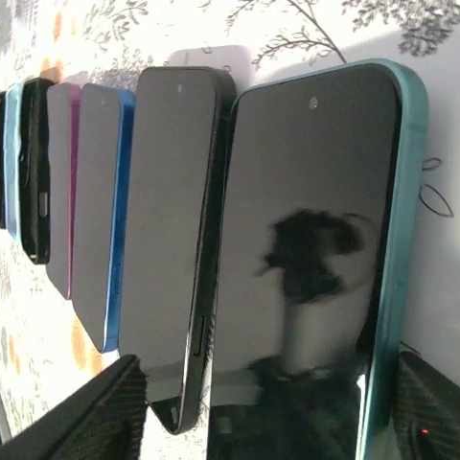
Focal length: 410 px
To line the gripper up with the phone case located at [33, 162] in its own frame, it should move 0.207m to the left and 0.023m down.
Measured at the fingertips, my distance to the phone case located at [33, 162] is 0.337m.
